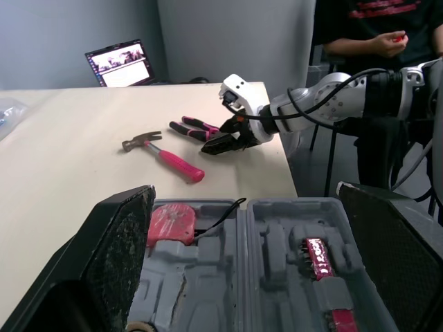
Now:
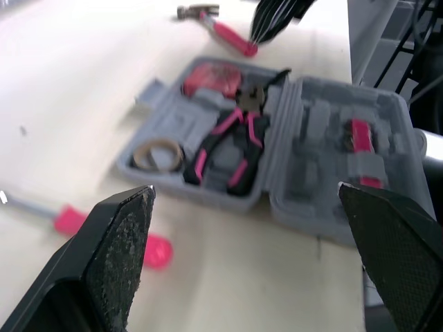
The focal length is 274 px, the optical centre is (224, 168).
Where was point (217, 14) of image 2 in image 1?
[159, 137]
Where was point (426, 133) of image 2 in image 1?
hidden
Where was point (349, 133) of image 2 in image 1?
[308, 255]
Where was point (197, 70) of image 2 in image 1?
[152, 218]
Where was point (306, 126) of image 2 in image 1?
[268, 258]
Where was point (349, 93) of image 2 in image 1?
[295, 206]
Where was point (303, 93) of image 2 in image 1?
[255, 217]
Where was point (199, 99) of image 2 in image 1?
[160, 253]
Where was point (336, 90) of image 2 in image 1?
[284, 206]
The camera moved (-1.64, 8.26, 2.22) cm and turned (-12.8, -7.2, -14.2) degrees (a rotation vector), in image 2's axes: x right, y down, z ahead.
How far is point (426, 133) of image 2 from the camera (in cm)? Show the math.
In image 1: hidden, so can't triangulate
Depth ~ 35.2 cm
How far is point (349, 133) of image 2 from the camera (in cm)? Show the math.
In image 1: (308, 255)
Lens distortion: small
With the camera's turn undone = (308, 255) rotated by (12.8, 7.2, 14.2) degrees = (325, 215)
Parallax in y = 215 - 133 = 82 px
Pixels from centre = 215 - 168 = 47 px
Depth = (focal length * move down - pixels from centre * move ahead) / parallax = (274 * 8.26 - 47 * 2.22) / 82 = (2263.24 - 104.34) / 82 = 2158.9 / 82 = 26.3 cm
